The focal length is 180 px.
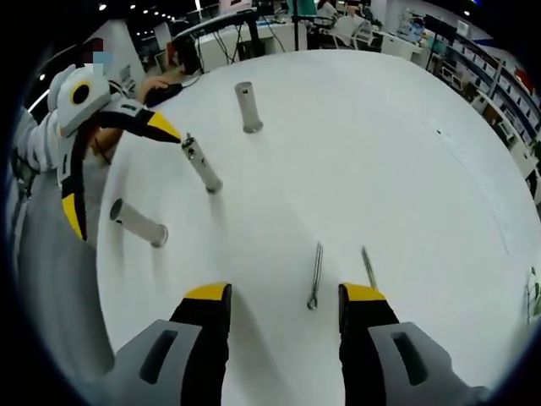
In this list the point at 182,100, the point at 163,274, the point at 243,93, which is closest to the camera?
the point at 163,274

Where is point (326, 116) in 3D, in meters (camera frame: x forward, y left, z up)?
(0.218, -0.065, 0.124)

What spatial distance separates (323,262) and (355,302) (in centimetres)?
5.3

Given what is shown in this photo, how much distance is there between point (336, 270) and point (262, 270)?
58mm

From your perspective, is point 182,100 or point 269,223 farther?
point 182,100

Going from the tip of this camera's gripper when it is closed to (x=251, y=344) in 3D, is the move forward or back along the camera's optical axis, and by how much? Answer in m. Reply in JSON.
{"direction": "back", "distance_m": 0.019}

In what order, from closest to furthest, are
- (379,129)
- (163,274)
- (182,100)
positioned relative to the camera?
(163,274) < (379,129) < (182,100)

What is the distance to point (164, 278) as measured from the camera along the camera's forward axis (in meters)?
0.134

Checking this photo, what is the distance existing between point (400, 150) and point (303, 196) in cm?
14.8

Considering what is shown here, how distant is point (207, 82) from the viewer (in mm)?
331

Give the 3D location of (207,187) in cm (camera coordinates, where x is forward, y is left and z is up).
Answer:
(16.6, 7.0, 1.9)

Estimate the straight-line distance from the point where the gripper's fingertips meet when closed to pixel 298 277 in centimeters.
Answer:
1.4

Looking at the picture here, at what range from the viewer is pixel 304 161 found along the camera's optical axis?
181 millimetres

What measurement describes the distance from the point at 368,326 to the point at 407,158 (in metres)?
0.202

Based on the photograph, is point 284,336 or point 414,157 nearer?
point 284,336

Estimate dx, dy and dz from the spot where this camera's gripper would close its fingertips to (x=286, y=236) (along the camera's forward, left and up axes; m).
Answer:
(0.020, -0.003, 0.037)

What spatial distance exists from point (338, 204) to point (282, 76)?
0.304 metres

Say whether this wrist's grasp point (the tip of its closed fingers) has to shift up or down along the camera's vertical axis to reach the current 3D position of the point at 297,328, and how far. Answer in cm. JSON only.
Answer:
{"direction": "down", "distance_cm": 2.9}

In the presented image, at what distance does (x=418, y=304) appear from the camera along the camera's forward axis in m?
0.103

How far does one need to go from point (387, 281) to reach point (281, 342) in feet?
0.320

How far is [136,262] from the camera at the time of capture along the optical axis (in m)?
0.142

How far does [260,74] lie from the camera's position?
0.313 m

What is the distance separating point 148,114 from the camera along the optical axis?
0.469ft

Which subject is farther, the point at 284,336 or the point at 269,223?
the point at 269,223

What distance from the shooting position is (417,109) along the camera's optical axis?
23.4 centimetres

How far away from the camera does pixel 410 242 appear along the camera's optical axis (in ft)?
0.429

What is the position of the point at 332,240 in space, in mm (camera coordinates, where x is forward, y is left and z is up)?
(141, -44, -28)
